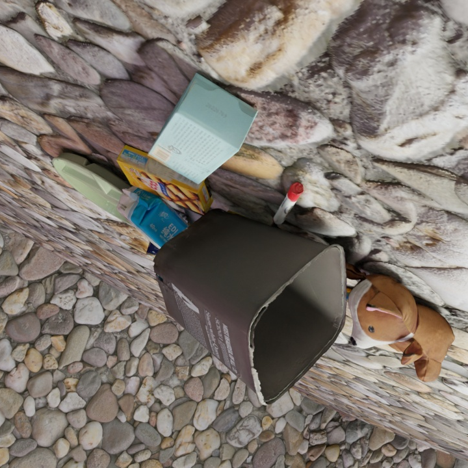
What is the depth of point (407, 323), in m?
0.826
